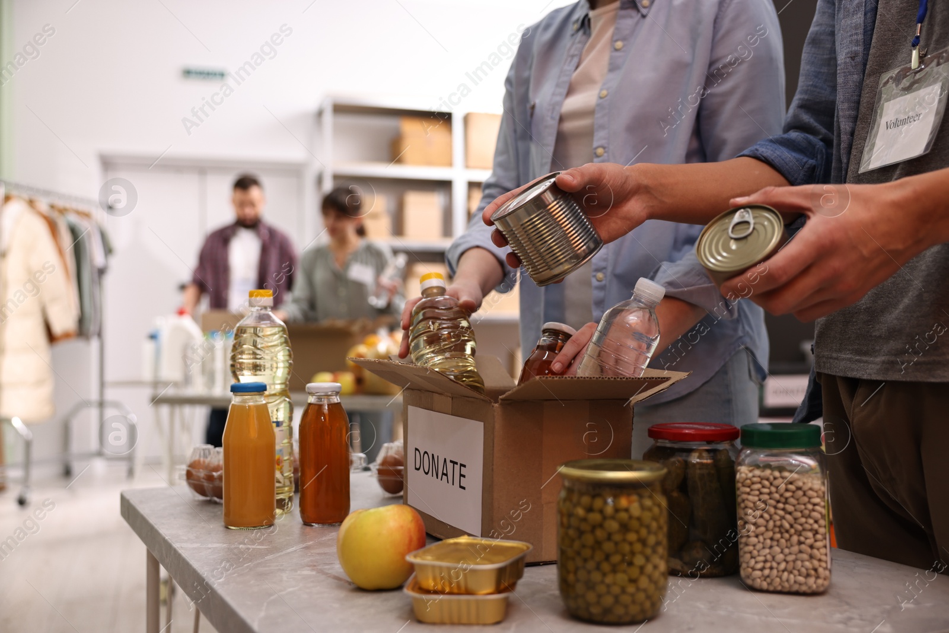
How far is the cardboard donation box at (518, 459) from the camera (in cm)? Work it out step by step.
Edges: (354, 358), (672, 383)
Physical span ~ 35.2 cm
Span in the image = sqrt((672 - 354)**2 + (383 - 358)**2) = 319 px
Focal length ~ 760 px
Distance from the camera = focal length * physical span / span in the image = 760 * 35.2 / 319 = 83.9 cm
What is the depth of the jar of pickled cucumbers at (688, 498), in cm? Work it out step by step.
Edges: (694, 422), (692, 576)
Physical span ~ 16.1 cm
Span in the image = sqrt((694 - 692)**2 + (576 - 422)**2) = 154 px
Distance from the camera = focal length * physical span / span in the image = 760 * 16.1 / 154 = 79.5 cm
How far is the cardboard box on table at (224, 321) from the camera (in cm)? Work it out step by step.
Edges: (201, 322), (243, 318)
Physical span ~ 18.7 cm
Span in the image = sqrt((243 - 201)**2 + (322 - 318)**2) = 42 px
Distance from the camera = focal length * physical span / span in the image = 760 * 18.7 / 42 = 338.4 cm
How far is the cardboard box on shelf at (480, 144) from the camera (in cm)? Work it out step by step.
Edges: (483, 113), (479, 169)
Physical span ~ 39.3 cm
Span in the image = sqrt((483 - 479)**2 + (169 - 113)**2) = 56 px
Distance from the camera = focal length * physical span / span in the image = 760 * 39.3 / 56 = 533.4 cm
